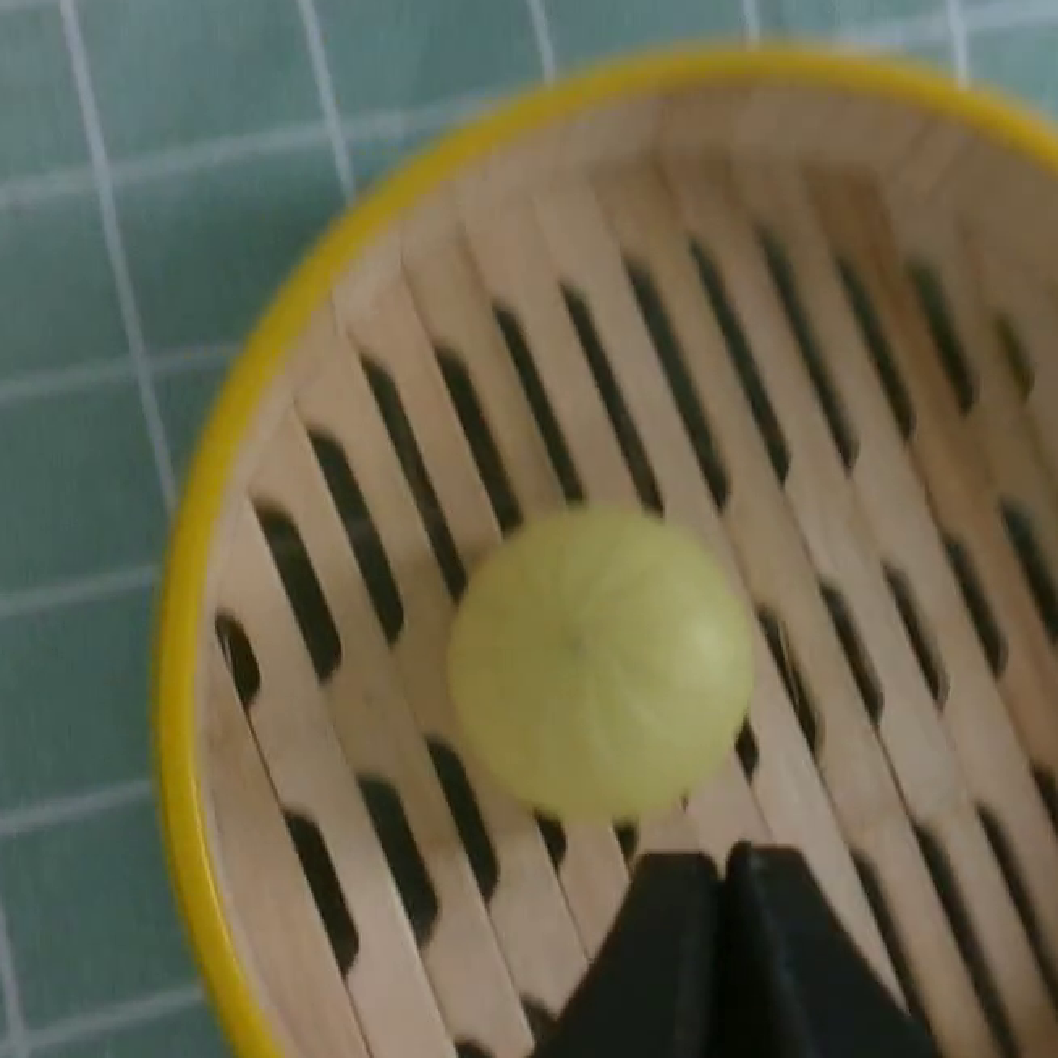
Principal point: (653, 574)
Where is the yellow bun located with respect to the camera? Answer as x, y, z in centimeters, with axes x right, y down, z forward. (-1.0, 1.5, 25.0)
